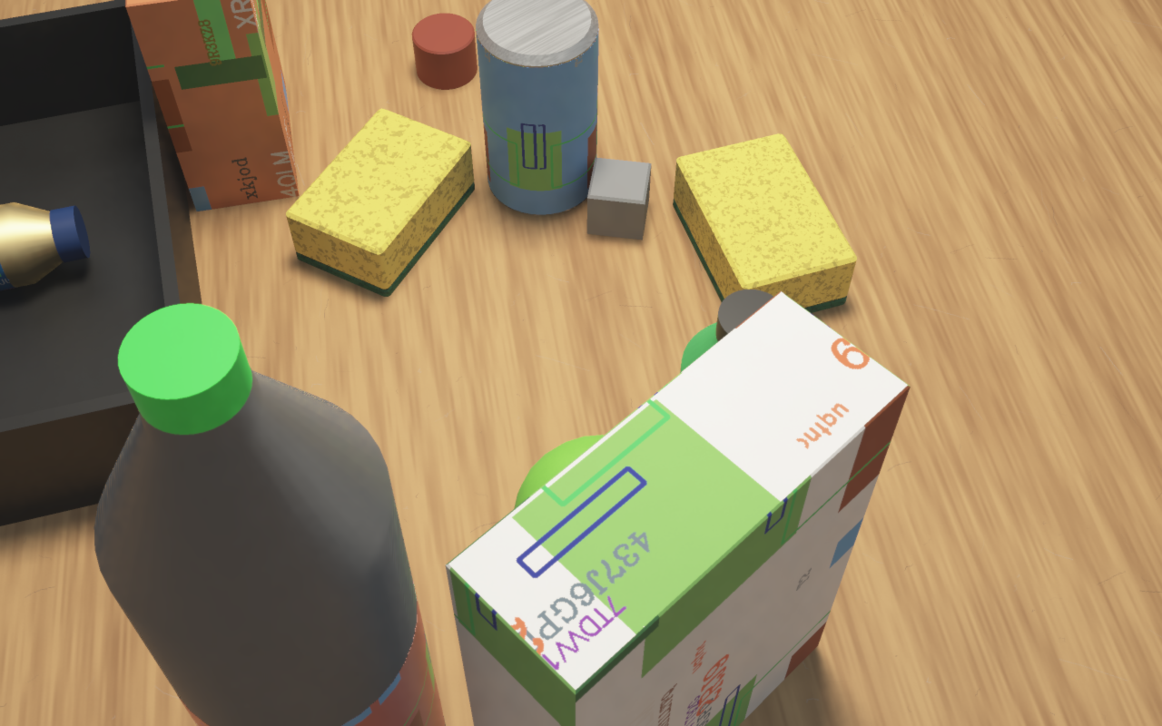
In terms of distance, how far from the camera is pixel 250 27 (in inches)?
26.73

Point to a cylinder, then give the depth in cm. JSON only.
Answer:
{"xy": [445, 51], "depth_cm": 81.4}

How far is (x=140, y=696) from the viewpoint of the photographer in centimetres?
59.7

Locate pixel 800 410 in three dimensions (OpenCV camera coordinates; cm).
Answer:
(7.3, 1.6, 43.4)

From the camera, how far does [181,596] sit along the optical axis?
0.357 m

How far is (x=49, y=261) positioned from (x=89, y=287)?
1.06 inches

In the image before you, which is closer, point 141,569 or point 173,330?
point 173,330

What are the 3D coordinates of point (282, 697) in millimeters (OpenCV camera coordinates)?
(-91, 102, 398)

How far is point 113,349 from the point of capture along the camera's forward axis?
0.711m

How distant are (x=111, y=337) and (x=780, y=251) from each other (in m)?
0.370

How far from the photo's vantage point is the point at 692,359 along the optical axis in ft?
1.943

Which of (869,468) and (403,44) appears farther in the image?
(403,44)

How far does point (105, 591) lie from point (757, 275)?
14.43 inches

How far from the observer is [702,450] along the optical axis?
0.424 m

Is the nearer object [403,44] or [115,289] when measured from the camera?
[115,289]

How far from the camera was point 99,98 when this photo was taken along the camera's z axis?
0.818m

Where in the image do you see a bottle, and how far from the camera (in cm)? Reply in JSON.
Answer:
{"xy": [258, 542], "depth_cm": 35.2}

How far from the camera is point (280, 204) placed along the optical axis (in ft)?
2.556

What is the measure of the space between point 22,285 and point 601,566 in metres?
0.466
